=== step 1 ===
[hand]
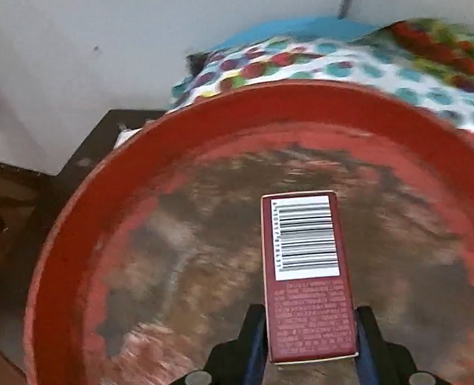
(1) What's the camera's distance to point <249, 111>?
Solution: 28.5 cm
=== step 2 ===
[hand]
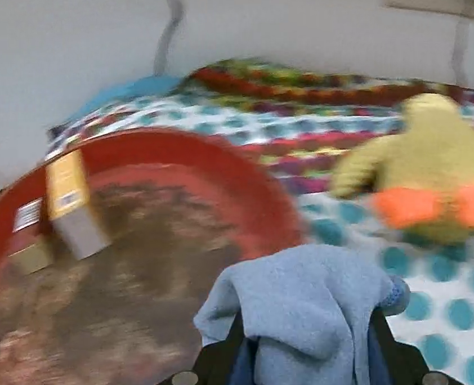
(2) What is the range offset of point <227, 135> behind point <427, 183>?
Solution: 17.4 cm
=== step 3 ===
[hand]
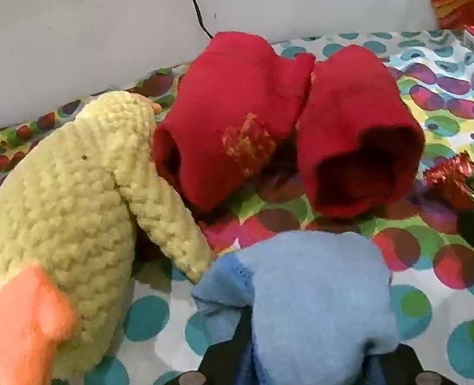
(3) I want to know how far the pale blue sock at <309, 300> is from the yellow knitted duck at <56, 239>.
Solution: 8.1 cm
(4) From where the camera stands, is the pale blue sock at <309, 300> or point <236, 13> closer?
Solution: the pale blue sock at <309, 300>
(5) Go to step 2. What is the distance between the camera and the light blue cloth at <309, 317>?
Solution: 9.7 cm
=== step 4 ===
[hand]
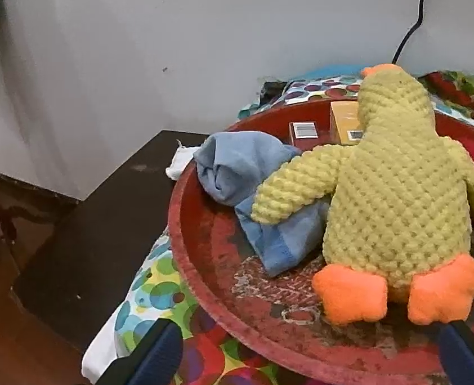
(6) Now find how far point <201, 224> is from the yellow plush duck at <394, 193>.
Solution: 16.2 cm
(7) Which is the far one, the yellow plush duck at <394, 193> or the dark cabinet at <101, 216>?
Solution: the dark cabinet
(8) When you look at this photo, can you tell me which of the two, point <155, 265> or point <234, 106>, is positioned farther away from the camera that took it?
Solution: point <234, 106>
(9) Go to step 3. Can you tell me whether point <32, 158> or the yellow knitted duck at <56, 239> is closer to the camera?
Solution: the yellow knitted duck at <56, 239>
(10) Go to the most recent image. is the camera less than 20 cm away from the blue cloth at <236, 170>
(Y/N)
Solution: N
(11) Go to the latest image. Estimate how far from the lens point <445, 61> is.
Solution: 41.9 cm
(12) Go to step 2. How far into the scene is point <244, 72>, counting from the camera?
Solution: 42.2 cm
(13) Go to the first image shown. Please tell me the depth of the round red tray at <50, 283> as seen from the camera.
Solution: 21.4 cm
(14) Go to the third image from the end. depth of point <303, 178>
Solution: 30.2 cm
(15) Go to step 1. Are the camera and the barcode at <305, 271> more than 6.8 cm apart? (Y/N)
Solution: Y
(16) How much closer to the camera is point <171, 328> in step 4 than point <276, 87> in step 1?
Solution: 16.5 cm
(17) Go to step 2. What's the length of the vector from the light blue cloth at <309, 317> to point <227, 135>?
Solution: 29.4 cm
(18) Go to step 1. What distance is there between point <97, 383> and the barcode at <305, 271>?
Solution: 17.1 cm
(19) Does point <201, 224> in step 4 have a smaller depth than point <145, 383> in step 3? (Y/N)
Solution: N
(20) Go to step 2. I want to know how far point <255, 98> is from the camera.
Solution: 42.6 cm
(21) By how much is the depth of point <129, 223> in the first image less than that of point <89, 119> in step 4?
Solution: 66.7 cm
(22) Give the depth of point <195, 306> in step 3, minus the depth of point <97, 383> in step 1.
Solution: -4.4 cm
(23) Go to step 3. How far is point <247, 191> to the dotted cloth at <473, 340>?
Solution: 13.4 cm
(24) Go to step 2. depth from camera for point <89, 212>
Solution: 25.2 cm
